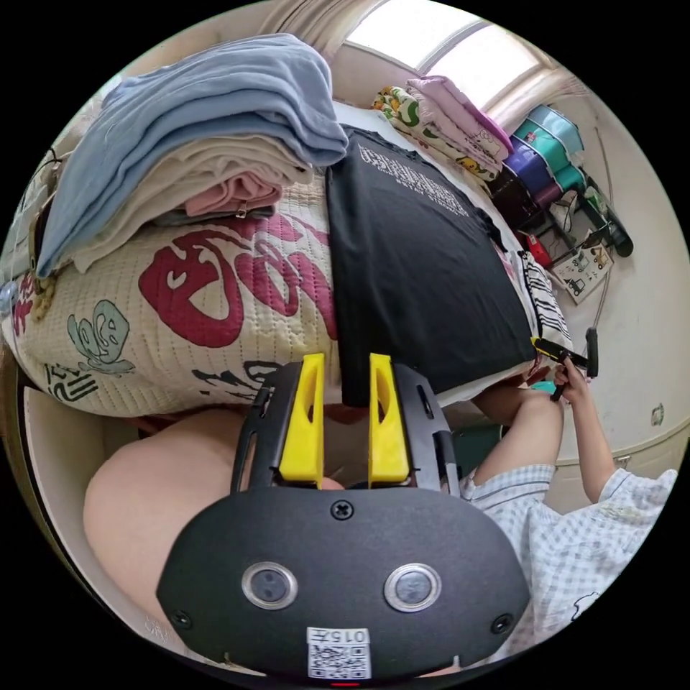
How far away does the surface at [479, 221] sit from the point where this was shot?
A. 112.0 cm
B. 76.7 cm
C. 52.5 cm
C.
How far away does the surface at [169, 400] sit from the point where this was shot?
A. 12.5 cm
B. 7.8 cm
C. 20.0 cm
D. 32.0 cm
C.
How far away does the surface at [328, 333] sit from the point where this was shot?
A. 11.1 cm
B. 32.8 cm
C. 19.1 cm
C.
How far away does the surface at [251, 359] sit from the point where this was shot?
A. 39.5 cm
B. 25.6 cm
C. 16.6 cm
C.
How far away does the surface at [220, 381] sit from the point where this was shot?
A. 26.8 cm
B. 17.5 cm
B.
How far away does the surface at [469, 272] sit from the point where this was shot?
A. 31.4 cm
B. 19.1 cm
A.
